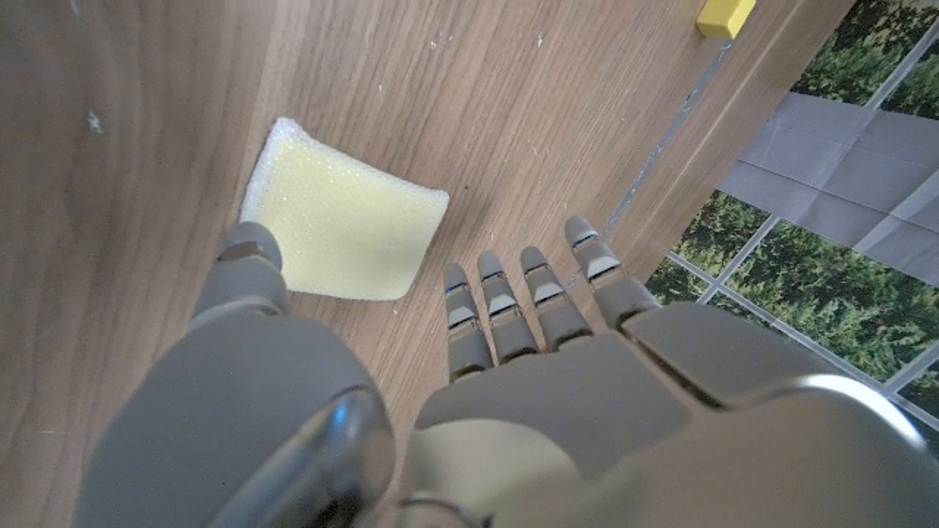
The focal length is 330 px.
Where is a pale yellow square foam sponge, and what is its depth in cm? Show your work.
Location: (341, 220)
Opposite edges: (248, 184), (419, 265)
Size in the image = √((419 − 248)² + (265 − 184)²) = 189 px
Real size ≈ 10.8 cm
Distance from the camera = focal length × real size / size in the image = 330 × 10.8 / 189 = 18.9 cm
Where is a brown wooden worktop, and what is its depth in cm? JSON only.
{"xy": [484, 88], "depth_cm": 19.4}
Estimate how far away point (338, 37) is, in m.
0.141
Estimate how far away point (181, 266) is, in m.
0.154
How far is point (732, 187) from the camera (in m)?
0.512
